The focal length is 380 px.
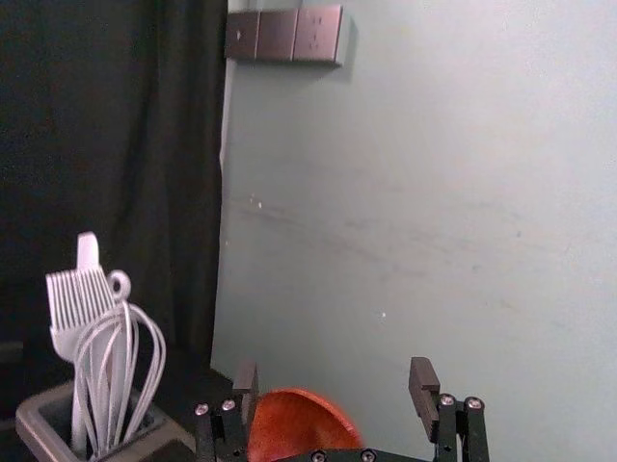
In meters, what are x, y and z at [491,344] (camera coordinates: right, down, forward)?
(0.300, 0.185, 0.619)

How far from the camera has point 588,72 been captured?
19.49 inches

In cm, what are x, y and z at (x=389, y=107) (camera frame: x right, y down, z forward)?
(13.9, -21.2, 64.4)

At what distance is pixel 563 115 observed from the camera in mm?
518

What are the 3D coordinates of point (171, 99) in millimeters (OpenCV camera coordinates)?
(-277, -267, 763)

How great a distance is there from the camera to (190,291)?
0.896 meters

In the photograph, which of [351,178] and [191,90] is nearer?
[351,178]

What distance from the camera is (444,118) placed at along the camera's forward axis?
60.1 cm

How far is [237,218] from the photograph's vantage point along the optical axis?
868 mm

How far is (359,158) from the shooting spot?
691 millimetres

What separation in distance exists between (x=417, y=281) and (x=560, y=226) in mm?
232

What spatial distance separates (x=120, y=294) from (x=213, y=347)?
800 millimetres

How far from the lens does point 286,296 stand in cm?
83.0

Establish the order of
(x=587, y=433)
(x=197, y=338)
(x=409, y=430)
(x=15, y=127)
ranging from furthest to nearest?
(x=197, y=338), (x=409, y=430), (x=15, y=127), (x=587, y=433)

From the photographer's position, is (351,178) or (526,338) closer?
(526,338)

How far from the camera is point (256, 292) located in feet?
2.861

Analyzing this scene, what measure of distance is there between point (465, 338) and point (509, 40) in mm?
466

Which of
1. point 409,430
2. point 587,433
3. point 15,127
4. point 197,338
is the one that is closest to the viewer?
point 587,433

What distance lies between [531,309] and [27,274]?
87.6 centimetres

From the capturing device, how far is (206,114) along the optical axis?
0.802m

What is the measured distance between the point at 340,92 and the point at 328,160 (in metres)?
0.124

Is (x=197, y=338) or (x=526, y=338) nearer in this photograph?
(x=526, y=338)

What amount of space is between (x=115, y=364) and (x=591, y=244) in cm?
59.6
